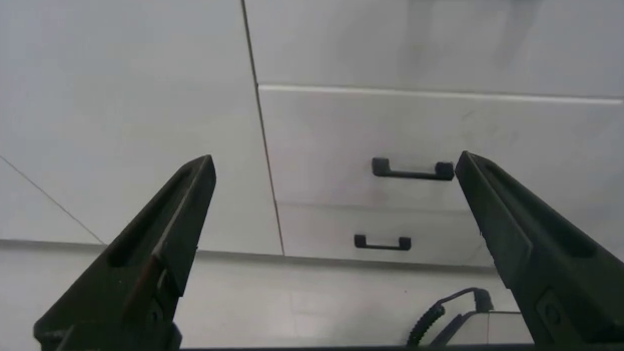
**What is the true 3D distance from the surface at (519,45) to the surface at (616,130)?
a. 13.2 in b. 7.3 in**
b. 7.3 in

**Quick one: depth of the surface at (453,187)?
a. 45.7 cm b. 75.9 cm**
a. 45.7 cm

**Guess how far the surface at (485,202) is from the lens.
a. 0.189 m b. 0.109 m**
b. 0.109 m

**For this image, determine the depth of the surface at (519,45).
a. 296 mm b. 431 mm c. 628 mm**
a. 296 mm

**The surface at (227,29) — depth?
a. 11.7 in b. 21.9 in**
a. 11.7 in

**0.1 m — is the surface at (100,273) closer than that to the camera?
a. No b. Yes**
b. Yes

